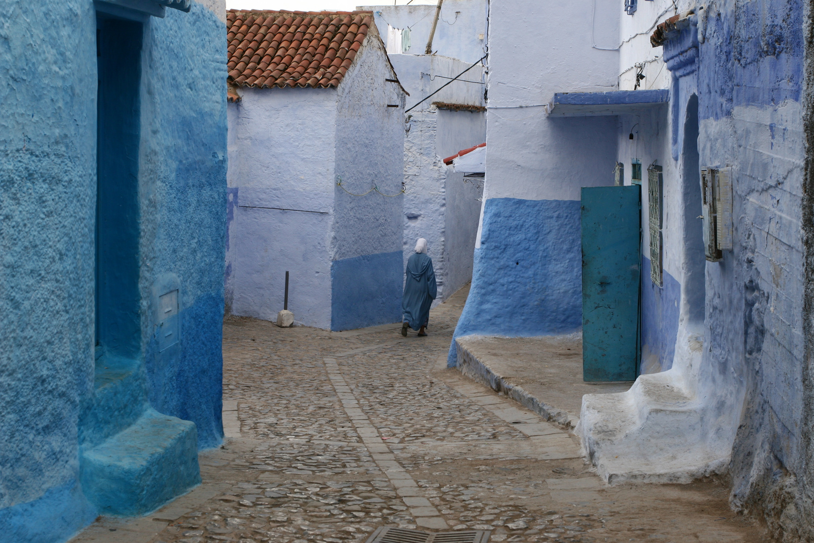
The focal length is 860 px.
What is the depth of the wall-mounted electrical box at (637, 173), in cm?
946.1
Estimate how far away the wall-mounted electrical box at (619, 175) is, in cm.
1059.4
